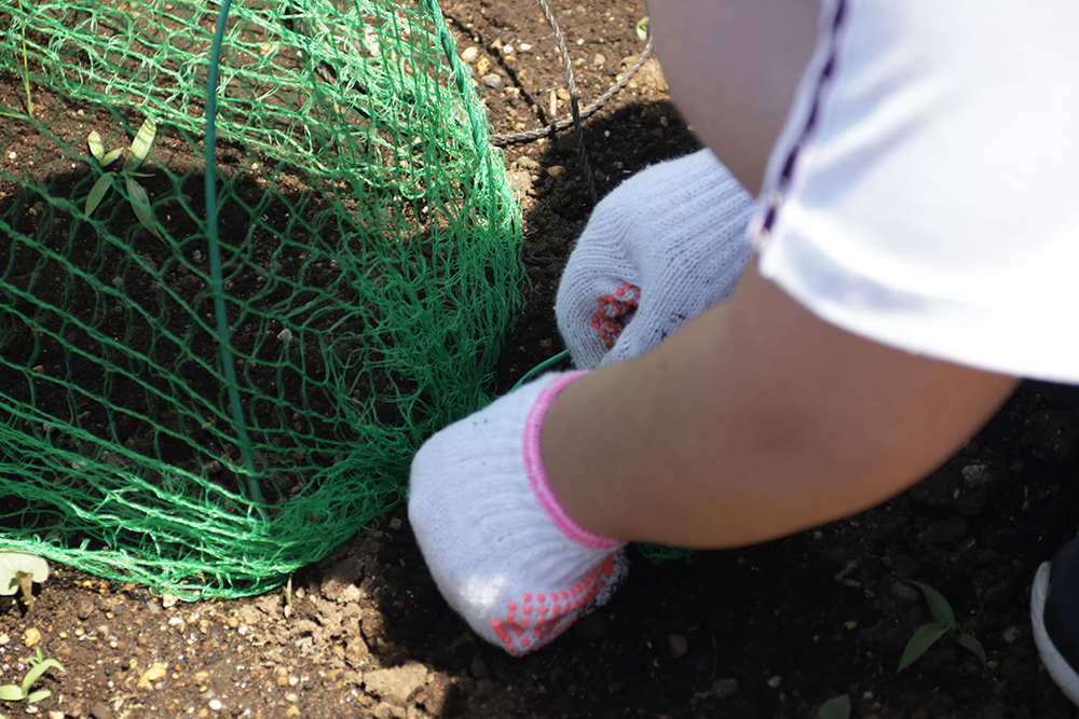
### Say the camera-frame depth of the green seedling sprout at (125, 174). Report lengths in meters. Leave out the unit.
0.646

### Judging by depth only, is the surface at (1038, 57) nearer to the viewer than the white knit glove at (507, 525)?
yep

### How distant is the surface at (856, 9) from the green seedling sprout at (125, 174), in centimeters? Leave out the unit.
40.5

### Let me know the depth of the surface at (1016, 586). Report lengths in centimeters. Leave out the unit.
54.6

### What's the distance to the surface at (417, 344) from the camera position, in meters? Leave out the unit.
0.594

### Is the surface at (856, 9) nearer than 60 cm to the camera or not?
yep

